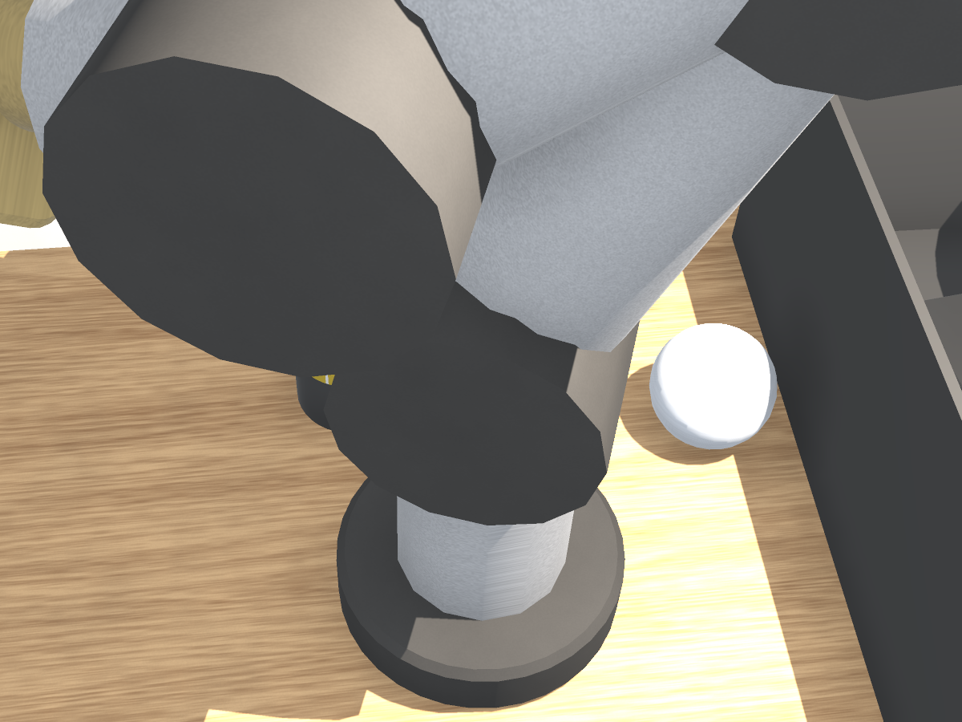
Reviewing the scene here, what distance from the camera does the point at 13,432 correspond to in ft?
2.396

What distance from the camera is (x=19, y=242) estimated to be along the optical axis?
1.147 meters

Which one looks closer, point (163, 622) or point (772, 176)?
point (163, 622)

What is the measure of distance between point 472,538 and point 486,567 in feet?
0.072

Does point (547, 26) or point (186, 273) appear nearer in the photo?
point (547, 26)

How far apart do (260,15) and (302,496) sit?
43.3cm

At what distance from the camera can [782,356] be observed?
0.763 meters

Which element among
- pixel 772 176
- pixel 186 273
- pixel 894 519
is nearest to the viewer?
pixel 186 273

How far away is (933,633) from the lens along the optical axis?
0.584m

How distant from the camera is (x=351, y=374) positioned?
48.4 centimetres

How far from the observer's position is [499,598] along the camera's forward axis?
2.031ft

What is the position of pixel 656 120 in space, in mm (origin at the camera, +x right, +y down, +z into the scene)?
(50, -68, 391)

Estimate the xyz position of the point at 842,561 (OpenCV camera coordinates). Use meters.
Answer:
(0.181, 0.100, 0.688)

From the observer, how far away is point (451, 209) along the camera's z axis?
32.3 cm

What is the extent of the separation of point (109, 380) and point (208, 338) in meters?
0.406

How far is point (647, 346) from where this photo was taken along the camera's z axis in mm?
787

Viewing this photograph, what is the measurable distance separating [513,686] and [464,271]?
0.769ft

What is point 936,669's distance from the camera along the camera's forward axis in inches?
22.93

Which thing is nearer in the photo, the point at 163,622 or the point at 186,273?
the point at 186,273

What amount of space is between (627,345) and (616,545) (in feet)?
0.565

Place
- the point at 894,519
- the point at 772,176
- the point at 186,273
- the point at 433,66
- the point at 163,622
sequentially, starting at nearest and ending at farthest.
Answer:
the point at 433,66
the point at 186,273
the point at 894,519
the point at 163,622
the point at 772,176

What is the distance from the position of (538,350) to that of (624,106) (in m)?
0.103

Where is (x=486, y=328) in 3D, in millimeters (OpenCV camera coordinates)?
(2, -11, 465)
